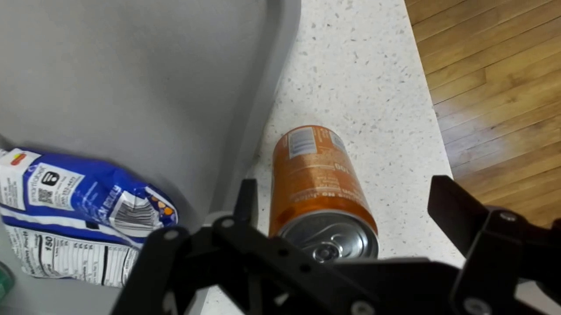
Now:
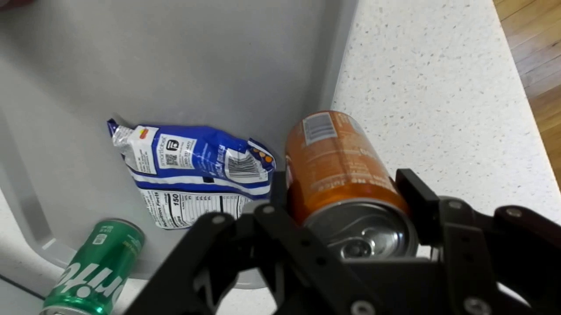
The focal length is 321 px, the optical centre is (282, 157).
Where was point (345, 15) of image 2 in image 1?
[274, 67]
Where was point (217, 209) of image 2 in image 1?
[99, 260]
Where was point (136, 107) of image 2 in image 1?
[19, 125]
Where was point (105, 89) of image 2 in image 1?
out of view
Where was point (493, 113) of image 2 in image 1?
[420, 194]
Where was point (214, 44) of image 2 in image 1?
[122, 70]
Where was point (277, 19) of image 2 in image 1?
[198, 57]
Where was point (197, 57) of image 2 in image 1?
[101, 81]
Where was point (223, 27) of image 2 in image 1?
[136, 54]
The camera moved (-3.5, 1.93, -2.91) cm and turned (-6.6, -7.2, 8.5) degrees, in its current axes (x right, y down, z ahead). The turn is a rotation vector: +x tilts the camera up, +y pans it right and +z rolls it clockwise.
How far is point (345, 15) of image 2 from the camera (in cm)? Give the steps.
Match in image 1: (274, 67)
Lens distortion: small
With the camera's turn undone = (274, 67) rotated by (6.6, 7.2, -8.5) degrees = (298, 25)
Disparity in x = 298 - 345 = -47 px
Pixels from centre = 298 - 282 = 16 px
Depth = (focal length * move right - pixels from centre * move ahead) / disparity = (321 * (-3.5) - 16 * (-2.91)) / (-47) = (-1123.5 - (-46.56)) / (-47) = -1076.94 / (-47) = 22.9 cm
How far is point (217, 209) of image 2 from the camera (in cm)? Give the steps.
Match in image 1: (99, 260)
Lens distortion: small
With the camera's turn undone = (99, 260) rotated by (6.6, 7.2, -8.5) degrees = (167, 237)
Disparity in x = 167 - 217 = -50 px
Pixels from centre = 167 - 282 = -115 px
Depth = (focal length * move right - pixels from centre * move ahead) / disparity = (321 * (-3.5) - (-115) * (-2.91)) / (-50) = (-1123.5 - 334.65) / (-50) = -1458.15 / (-50) = 29.2 cm
